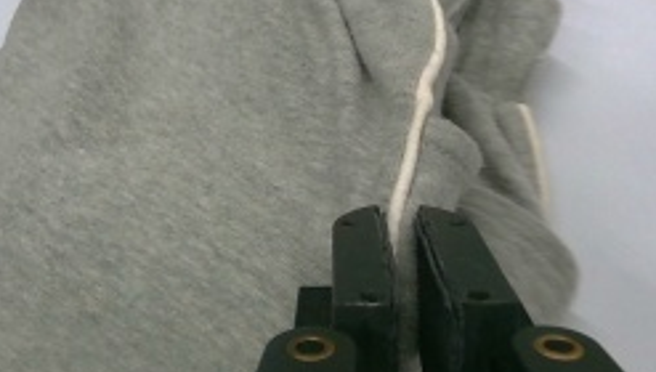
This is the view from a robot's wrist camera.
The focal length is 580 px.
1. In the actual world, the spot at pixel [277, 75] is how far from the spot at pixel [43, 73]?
0.085 m
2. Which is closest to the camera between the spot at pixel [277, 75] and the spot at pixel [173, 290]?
The spot at pixel [173, 290]
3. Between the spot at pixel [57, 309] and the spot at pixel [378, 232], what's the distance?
0.095 m
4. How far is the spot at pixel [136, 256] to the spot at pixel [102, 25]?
0.098 m
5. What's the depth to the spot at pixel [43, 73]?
0.202 m
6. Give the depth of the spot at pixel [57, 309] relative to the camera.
0.149 m
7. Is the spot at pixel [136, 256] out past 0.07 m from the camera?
Yes
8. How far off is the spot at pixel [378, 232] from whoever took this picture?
0.102 m
